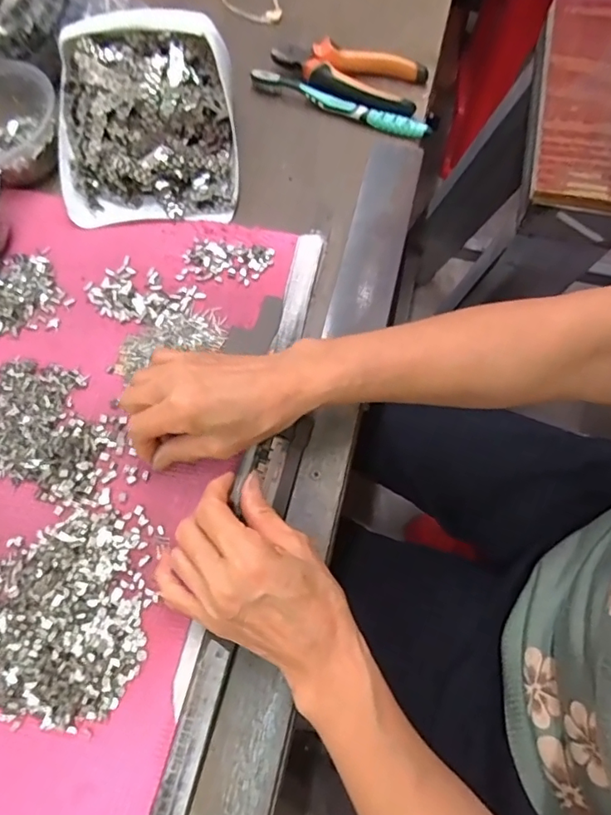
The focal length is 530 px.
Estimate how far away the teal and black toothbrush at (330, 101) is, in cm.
51.1
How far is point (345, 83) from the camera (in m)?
0.51
